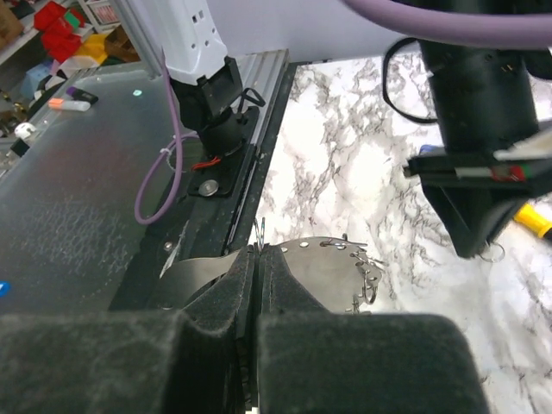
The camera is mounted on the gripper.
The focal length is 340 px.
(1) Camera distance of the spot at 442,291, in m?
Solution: 0.330 metres
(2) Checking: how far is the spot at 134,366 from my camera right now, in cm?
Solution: 3.0 centimetres
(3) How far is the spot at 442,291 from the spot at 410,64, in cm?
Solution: 41.2 centimetres
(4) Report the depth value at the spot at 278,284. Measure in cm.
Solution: 9.5 centimetres
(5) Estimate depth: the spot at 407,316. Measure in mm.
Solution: 33 millimetres
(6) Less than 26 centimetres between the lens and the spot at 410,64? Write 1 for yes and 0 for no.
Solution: 0
